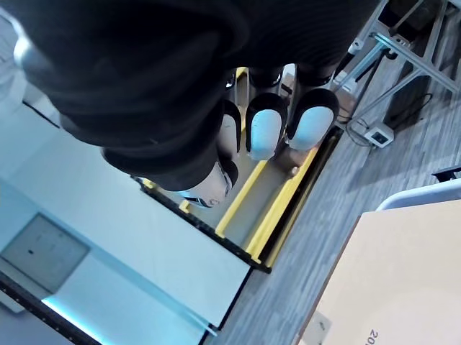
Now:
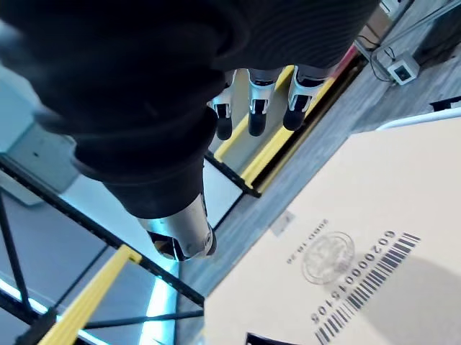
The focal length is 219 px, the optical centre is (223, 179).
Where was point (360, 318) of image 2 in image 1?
out of view
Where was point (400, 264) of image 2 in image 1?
out of view
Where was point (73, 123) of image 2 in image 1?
on the gripper
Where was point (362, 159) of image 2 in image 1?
[388, 237]
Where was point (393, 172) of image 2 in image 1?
[433, 254]
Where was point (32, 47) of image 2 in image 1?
on the gripper
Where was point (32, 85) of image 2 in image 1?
on the gripper
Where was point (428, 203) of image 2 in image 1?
out of view
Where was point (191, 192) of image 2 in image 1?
on the gripper
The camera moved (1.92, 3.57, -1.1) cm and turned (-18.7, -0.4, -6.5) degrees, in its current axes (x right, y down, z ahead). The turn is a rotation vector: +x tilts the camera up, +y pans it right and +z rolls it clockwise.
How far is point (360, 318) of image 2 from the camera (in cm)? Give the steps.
Match in image 1: out of view, so can't triangulate
Depth by eye ≈ 17.5 cm
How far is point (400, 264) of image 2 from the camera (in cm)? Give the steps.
Match in image 1: out of view, so can't triangulate
Depth by eye ≈ 17.8 cm
